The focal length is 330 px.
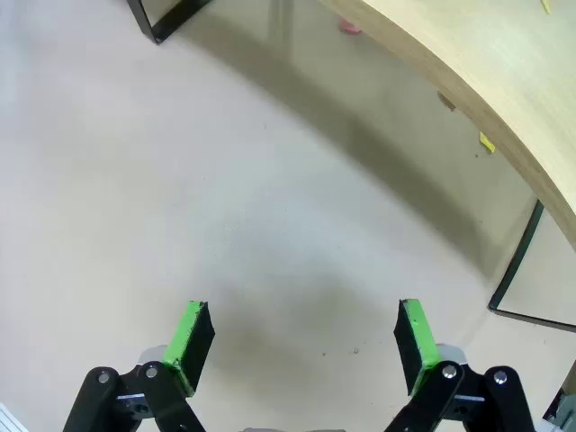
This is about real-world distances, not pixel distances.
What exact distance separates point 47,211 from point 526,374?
50.6 cm

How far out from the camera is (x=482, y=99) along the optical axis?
0.096 m

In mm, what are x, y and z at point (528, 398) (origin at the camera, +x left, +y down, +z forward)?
(-276, 203, 259)

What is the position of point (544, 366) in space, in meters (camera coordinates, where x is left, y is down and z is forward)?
(-0.294, 0.167, 0.263)

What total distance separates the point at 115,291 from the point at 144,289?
0.026 metres

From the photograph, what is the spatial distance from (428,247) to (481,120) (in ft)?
0.554

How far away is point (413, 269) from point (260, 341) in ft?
0.448

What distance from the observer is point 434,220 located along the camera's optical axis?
0.851ft

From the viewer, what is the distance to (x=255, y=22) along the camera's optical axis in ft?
0.845

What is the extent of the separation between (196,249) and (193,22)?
0.680 ft

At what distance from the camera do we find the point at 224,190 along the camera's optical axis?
245mm

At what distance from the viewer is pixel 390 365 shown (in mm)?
247

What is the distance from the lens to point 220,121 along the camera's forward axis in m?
0.248

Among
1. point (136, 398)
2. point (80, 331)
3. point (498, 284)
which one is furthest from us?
point (498, 284)

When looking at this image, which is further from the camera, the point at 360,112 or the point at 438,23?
the point at 360,112

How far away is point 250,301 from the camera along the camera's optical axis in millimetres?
241

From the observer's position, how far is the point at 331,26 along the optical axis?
26.4 centimetres

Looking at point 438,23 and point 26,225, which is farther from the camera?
point 26,225

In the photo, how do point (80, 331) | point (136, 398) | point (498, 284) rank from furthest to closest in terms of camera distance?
point (498, 284), point (80, 331), point (136, 398)

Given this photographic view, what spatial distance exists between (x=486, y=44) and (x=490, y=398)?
0.411 feet

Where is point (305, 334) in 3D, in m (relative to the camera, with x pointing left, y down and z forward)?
(-0.013, 0.087, 0.243)

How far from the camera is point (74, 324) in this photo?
0.738ft

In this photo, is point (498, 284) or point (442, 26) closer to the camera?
point (442, 26)
